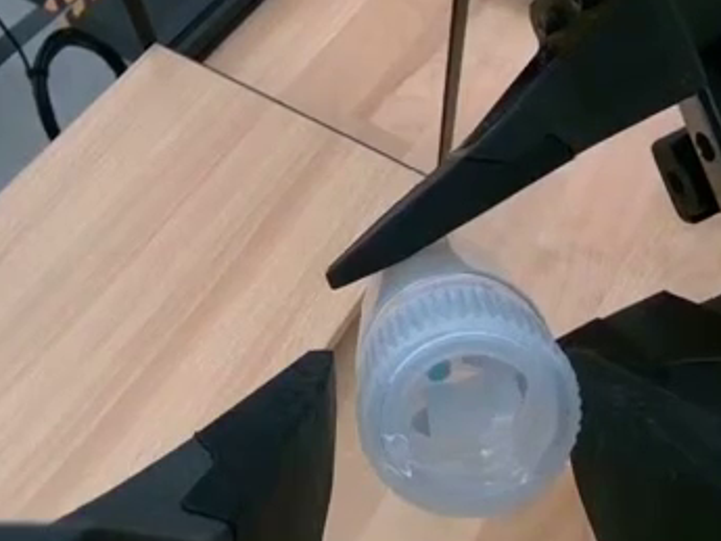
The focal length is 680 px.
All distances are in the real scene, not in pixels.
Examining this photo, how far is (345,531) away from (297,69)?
288 mm

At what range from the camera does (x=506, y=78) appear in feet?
1.42

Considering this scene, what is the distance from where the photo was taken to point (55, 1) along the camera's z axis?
5.500 ft

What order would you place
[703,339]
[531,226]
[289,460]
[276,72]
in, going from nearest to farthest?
1. [289,460]
2. [703,339]
3. [531,226]
4. [276,72]

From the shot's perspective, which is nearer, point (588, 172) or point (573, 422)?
point (573, 422)

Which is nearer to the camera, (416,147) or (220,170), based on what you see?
(220,170)

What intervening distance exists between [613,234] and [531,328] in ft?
1.02

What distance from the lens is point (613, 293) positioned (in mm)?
363

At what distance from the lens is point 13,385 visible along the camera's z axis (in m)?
0.31

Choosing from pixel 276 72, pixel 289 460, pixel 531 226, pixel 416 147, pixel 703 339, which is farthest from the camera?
pixel 276 72

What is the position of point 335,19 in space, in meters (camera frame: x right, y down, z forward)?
(-0.017, -0.173, 0.466)

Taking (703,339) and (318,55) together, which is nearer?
(703,339)

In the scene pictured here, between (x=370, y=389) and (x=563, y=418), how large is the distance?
0.03 meters

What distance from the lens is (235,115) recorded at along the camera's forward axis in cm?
37.3

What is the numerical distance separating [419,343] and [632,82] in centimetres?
5.9

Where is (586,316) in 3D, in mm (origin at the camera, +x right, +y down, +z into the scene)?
(121, 24, 358)

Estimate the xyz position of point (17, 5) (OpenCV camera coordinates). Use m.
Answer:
(-0.852, -0.661, 1.694)

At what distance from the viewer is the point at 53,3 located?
167.7 cm

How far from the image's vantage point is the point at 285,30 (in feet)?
1.52

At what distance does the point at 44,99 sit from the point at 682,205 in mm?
1279

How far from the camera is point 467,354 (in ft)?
0.29

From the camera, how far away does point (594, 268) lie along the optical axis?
369mm

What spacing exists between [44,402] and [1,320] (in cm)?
4.9
